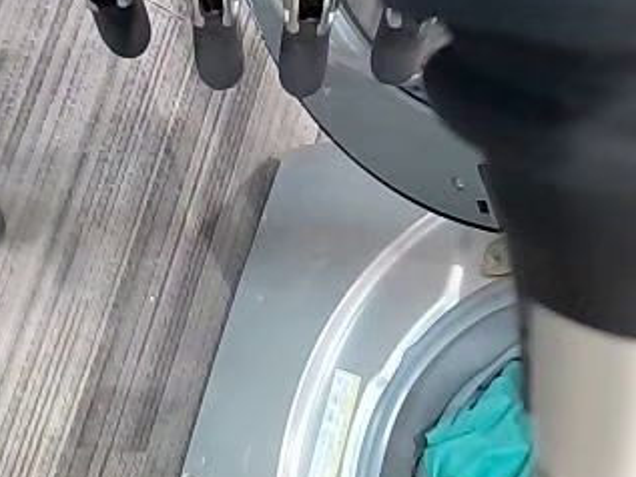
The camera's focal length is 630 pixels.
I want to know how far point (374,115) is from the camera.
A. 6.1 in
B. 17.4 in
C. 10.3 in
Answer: B. 17.4 in
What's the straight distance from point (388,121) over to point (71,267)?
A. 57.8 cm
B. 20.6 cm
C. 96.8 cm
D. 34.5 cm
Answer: D. 34.5 cm
